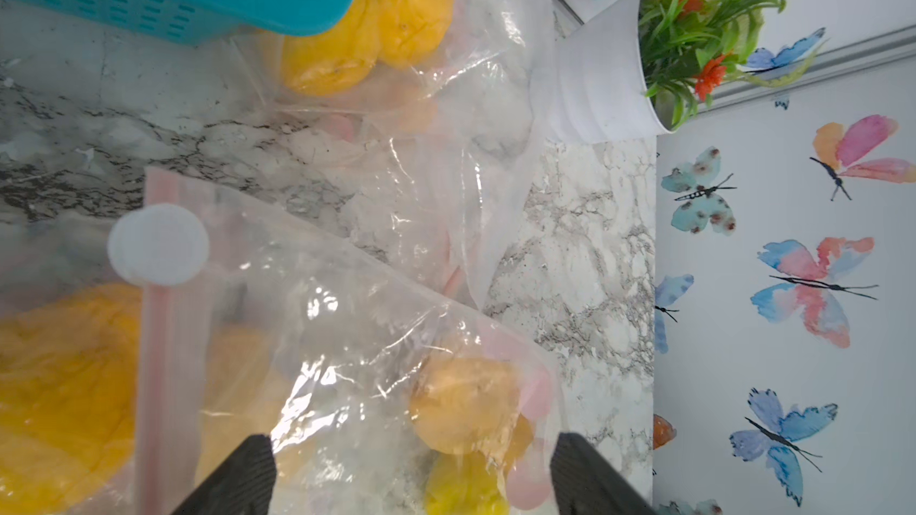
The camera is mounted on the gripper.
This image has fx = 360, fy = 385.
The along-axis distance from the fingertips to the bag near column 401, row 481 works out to 106 millimeters.
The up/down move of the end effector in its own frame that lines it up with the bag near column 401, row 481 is 186 millimeters down.
